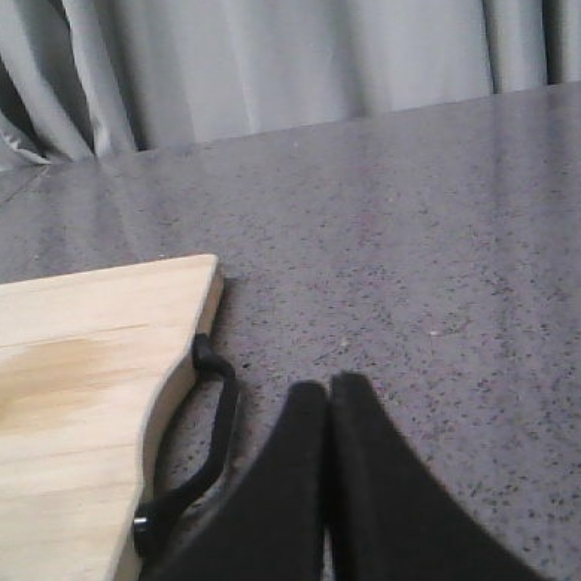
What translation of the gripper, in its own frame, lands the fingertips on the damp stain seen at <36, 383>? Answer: left by 11.6 centimetres, down by 8.9 centimetres, forward by 15.7 centimetres
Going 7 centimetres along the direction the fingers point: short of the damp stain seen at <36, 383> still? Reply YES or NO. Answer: YES
